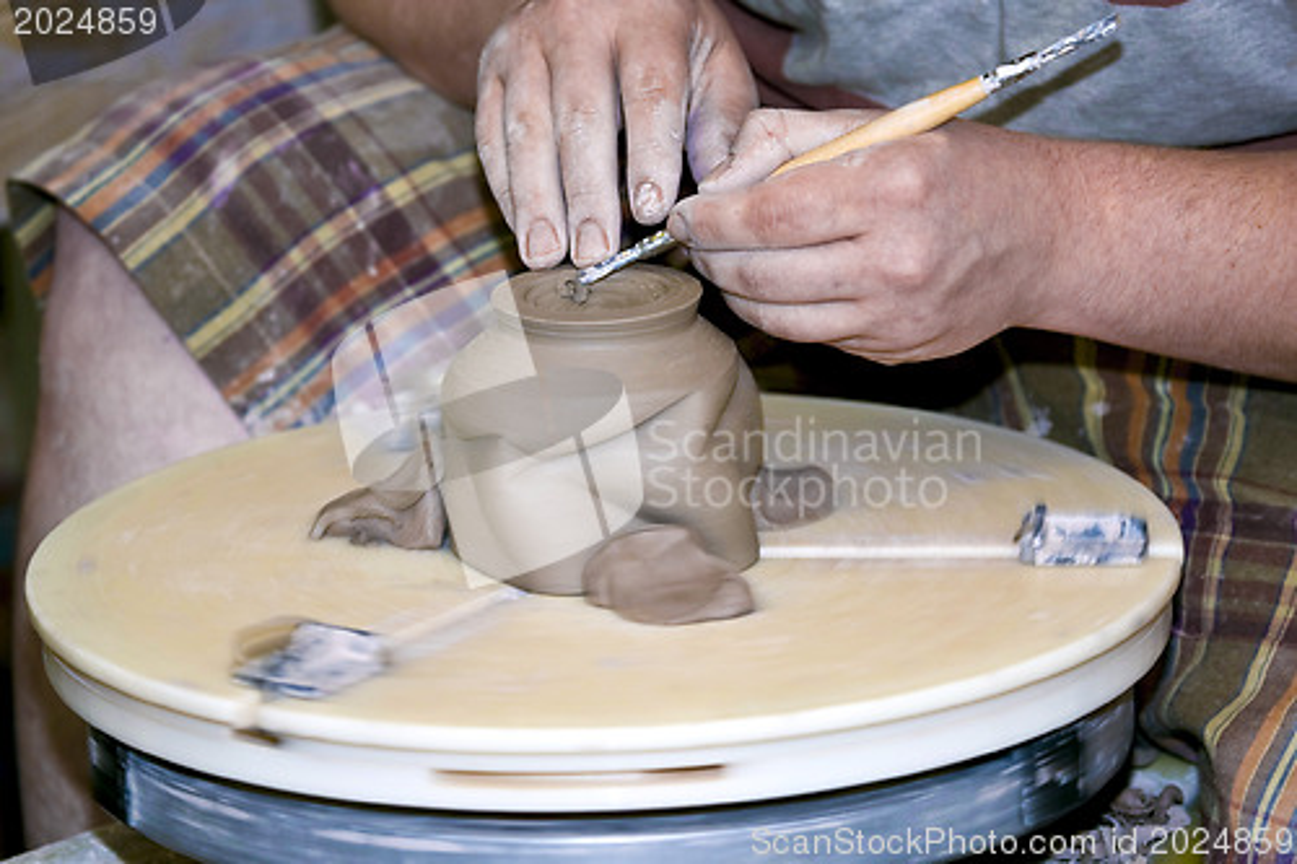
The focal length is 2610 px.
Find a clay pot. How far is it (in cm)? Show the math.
Position in the image: (595, 426)
Opposite edges: (444, 496), (743, 364)
Size in the image = sqrt((743 - 444)^2 + (496 - 364)^2) = 327 px
Actual size: about 9.9 cm
Distance from the camera = focal length * actual size / size in the image = 2610 * 9.9 / 327 = 79.0 cm
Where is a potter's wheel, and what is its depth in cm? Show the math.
Position in the image: (590, 678)
Opposite edges: (53, 655), (1166, 616)
Size in the image = sqrt((1166 - 53)^2 + (655 - 616)^2) = 1114 px
Actual size: about 31.7 cm
Distance from the camera = focal length * actual size / size in the image = 2610 * 31.7 / 1114 = 74.3 cm
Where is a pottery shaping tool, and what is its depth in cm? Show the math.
Position in the image: (875, 133)
Opposite edges: (564, 289), (1119, 19)
Size in the image = sqrt((1119 - 564)^2 + (289 - 19)^2) = 617 px
Actual size: about 18.7 cm
Distance from the camera = focal length * actual size / size in the image = 2610 * 18.7 / 617 = 79.1 cm
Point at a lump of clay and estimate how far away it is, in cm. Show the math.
Position in the image: (665, 579)
Opposite edges: (587, 566), (750, 592)
Size in the image = sqrt((750 - 587)^2 + (592 - 566)^2) = 165 px
Actual size: about 4.9 cm
Distance from the camera = focal length * actual size / size in the image = 2610 * 4.9 / 165 = 77.5 cm
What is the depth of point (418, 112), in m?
1.11
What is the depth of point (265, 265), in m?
1.06
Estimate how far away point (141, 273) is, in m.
1.04
